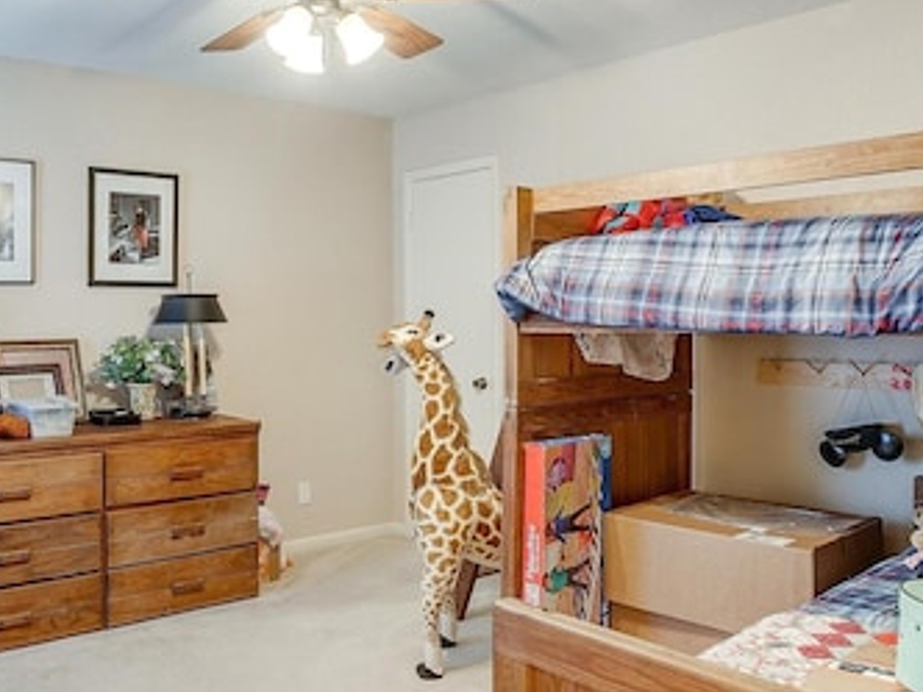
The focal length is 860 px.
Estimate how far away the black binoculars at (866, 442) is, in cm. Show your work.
Endpoints: (818, 449), (904, 440)
True size ≈ 30.4 cm
Size in the image = √((904 - 818)² + (449 - 440)²) = 86 px
Distance = focal length × true size / size in the image = 860 × 30.4 / 86 = 304.0 cm
